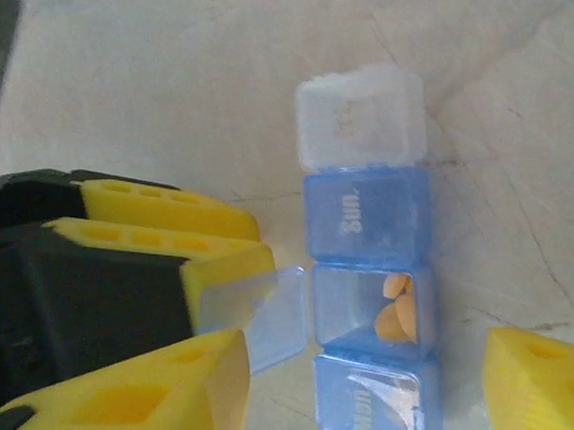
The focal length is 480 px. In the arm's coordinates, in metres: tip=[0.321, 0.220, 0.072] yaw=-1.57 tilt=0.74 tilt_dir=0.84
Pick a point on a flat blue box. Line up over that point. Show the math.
Flat blue box: at (371, 288)
Going straight down, the gripper lands at: (480, 289)
Gap right in the image ≈ -0.032 m
Gap up in the image ≈ -0.001 m
Image right, in the arm's axes = (cos(yaw), sin(yaw)) = (cos(-1.57), sin(-1.57)) = (0.001, -1.000)
Image up, in the arm's axes = (-sin(yaw), cos(yaw)) = (1.000, 0.001)
Move = gap right × image right + gap up × image up = -0.032 × (0.001, -1.000) + (-0.001) × (1.000, 0.001) = (-0.001, 0.032) m
Target = tip + move = (0.321, 0.220) + (-0.001, 0.032) = (0.320, 0.252) m
Length of the move = √((-0.001)² + 0.032²) = 0.032 m
Already lined up (within 0.02 m)? 0.032 ≥ 0.02, so no
